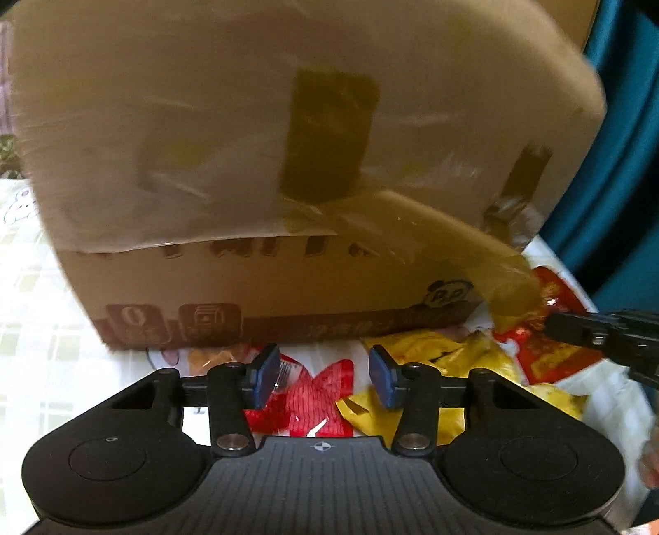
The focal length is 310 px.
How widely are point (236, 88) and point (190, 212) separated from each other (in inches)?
1.93

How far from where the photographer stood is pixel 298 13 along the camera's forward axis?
0.061 meters

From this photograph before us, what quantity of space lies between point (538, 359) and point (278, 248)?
19.1 cm

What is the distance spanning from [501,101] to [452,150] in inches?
1.24

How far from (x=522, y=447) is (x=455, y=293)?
0.544 feet

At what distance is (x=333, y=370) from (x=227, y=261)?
0.100 metres

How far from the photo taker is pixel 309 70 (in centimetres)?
7.6

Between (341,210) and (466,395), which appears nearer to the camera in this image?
(466,395)

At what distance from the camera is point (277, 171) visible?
0.332ft

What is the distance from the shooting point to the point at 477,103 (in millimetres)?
94

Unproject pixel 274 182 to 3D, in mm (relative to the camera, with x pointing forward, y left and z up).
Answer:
(104, 17, 33)

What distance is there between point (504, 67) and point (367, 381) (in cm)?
19.4

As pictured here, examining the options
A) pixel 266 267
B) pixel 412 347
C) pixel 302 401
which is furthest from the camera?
pixel 412 347

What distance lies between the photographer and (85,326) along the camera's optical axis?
17.0 cm

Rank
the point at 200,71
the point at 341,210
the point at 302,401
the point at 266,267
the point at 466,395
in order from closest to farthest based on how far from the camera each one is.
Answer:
1. the point at 200,71
2. the point at 466,395
3. the point at 341,210
4. the point at 266,267
5. the point at 302,401

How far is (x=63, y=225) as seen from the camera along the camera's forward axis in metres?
0.089

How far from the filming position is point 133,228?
3.99 inches

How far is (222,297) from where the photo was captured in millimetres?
148

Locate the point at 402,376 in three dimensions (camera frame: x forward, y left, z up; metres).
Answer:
(0.103, -0.028, -0.036)

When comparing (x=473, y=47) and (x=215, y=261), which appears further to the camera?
(x=215, y=261)

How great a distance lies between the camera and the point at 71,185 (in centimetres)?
7.9

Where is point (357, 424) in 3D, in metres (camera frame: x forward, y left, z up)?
(0.161, -0.020, -0.085)

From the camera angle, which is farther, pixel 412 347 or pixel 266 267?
pixel 412 347
